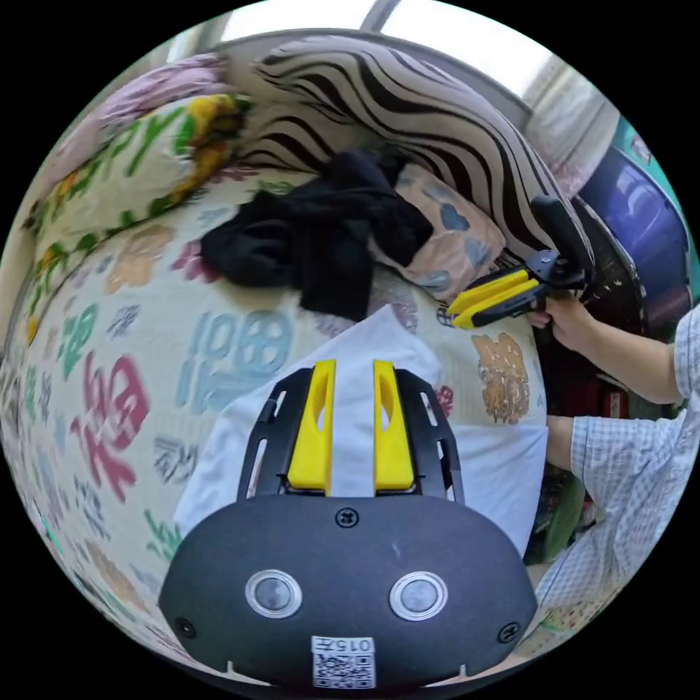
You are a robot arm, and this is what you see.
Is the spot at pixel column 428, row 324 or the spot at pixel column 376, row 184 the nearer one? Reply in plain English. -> In the depth comparison of the spot at pixel column 428, row 324 and the spot at pixel column 376, row 184, the closer one is the spot at pixel column 376, row 184.
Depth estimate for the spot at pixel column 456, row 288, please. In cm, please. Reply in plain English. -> Looking through the camera, the spot at pixel column 456, row 288 is about 33.5 centimetres away.
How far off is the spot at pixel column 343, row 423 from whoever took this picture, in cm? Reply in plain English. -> The spot at pixel column 343, row 423 is at a depth of 24.9 centimetres.
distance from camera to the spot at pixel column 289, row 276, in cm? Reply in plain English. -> The distance from the camera to the spot at pixel column 289, row 276 is 26.5 centimetres.
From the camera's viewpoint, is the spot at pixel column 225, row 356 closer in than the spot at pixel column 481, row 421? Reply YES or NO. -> YES
